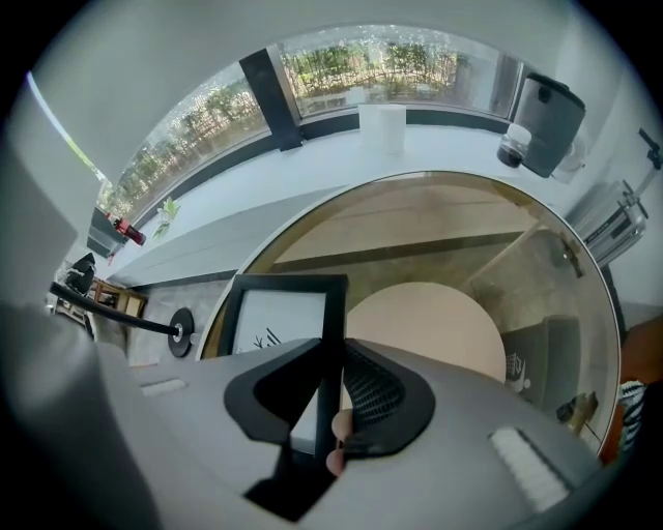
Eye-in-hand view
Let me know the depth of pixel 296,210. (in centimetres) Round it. About 34 centimetres.
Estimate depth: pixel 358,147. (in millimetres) About 356 millimetres.
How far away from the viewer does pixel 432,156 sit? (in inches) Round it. About 12 inches.
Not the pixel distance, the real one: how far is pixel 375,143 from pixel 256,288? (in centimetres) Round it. About 41 centimetres.
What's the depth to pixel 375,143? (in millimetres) About 319 millimetres.
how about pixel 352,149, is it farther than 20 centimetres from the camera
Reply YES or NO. YES.
